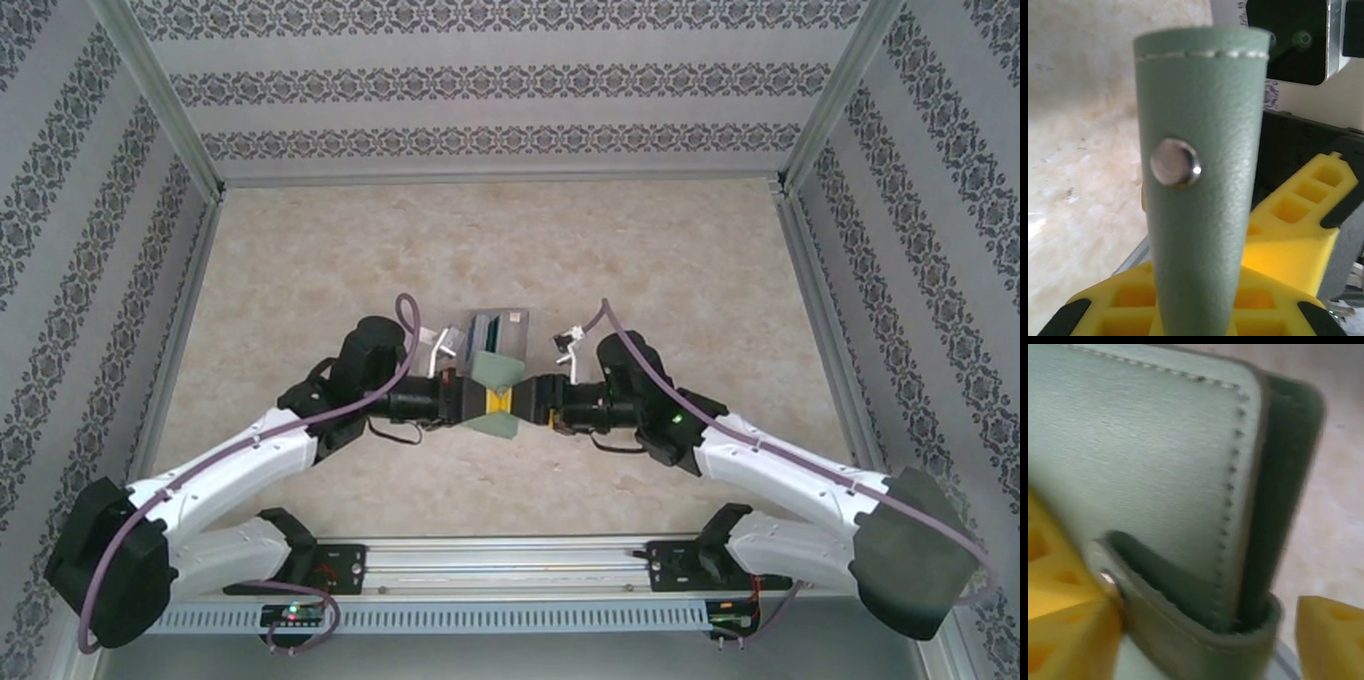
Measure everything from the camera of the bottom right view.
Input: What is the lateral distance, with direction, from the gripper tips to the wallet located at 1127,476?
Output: Something like 1.7 cm to the left.
